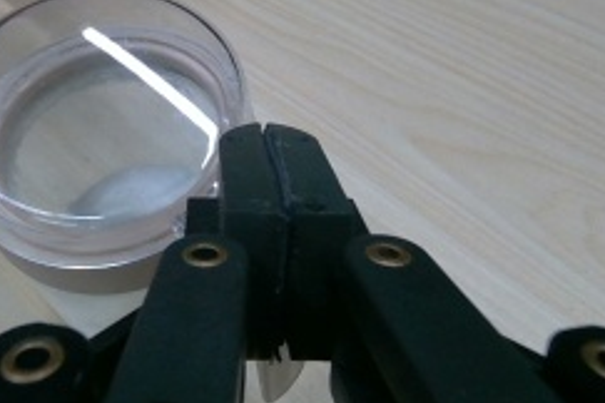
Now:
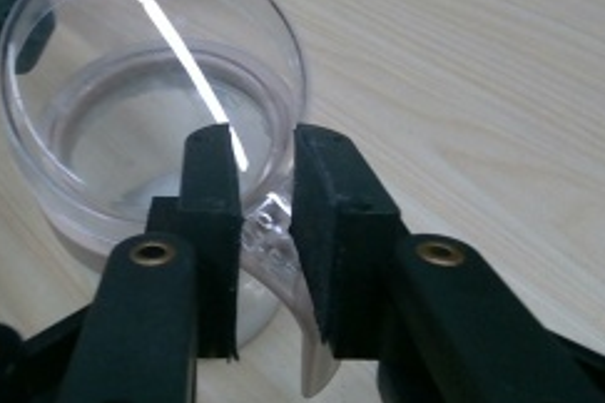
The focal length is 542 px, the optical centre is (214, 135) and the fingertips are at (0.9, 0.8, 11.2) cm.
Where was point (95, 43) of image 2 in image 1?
[48, 29]
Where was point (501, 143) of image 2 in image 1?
[475, 129]
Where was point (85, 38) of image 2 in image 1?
[38, 24]
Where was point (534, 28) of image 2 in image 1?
[508, 11]
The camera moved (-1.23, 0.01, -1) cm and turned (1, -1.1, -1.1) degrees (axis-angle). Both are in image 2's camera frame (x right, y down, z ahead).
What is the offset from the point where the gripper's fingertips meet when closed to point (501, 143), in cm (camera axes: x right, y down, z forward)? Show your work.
In image 1: (475, 129)
Lens distortion: small, but the shift is too small to rely on once the turn is undone
Depth by eye ≈ 25.9 cm
Right of the camera = (x - centre x) * depth / focal length = (501 - 214) * 25.9 / 542 = 13.7 cm
Down from the camera = (y - centre y) * depth / focal length = (143 - 135) * 25.9 / 542 = 0.4 cm
Offset = (right, down, depth) - fingertips = (13.7, 0.4, 25.9) - (0.9, 0.8, 11.2) = (12.8, -0.4, 14.7) cm
If I closed now, would that point be between the fingertips? no
